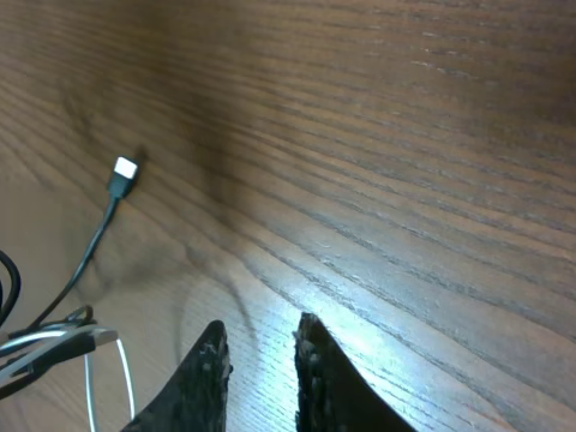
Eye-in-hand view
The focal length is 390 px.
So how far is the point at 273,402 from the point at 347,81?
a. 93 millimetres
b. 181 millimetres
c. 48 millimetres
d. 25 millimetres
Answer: b
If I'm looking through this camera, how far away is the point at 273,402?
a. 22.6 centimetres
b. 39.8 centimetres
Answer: a
